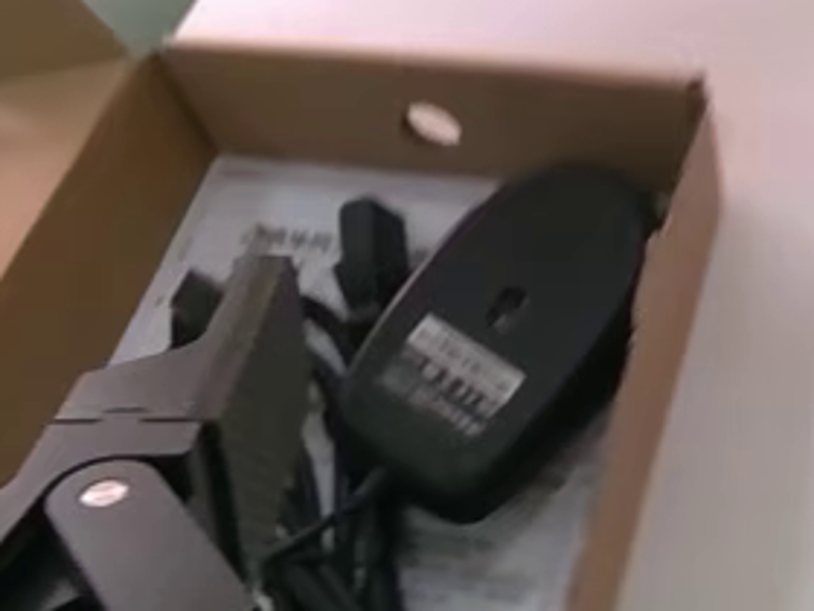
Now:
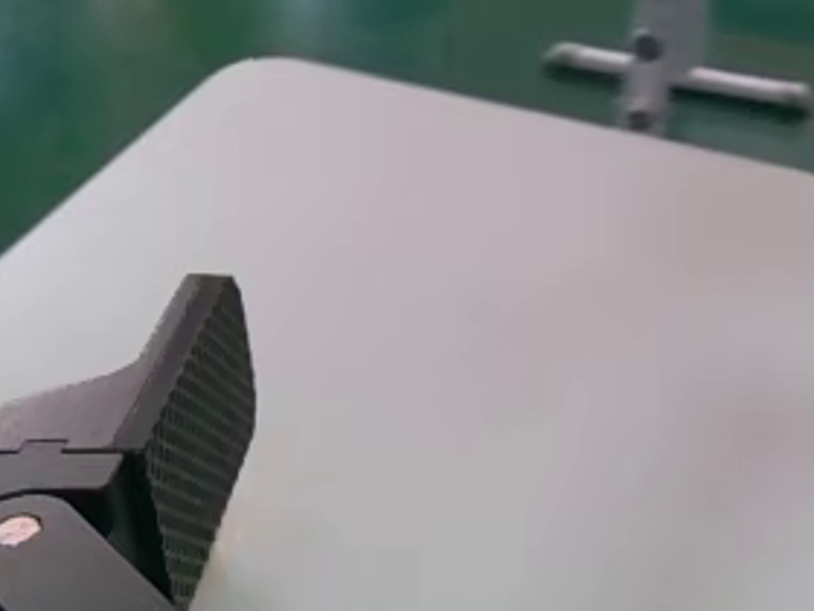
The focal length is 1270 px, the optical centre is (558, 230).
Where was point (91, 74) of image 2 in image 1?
out of view
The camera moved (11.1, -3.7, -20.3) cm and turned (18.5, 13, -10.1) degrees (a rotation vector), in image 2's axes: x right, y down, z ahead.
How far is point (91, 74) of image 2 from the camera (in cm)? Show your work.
Match in image 1: out of view, so can't triangulate
Depth: about 262.3 cm
